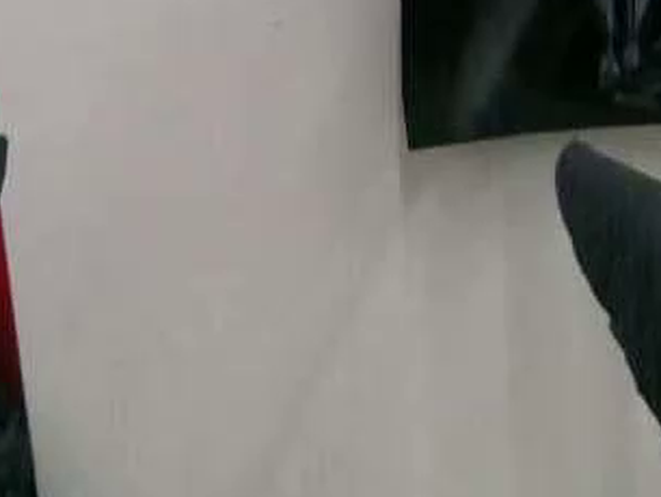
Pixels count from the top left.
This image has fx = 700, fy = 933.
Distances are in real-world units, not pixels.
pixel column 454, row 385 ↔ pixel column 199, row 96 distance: 13.2 inches
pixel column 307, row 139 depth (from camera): 25.4 inches
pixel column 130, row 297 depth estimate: 26.2 inches
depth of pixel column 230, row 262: 26.3 inches
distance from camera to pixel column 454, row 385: 29.0 inches
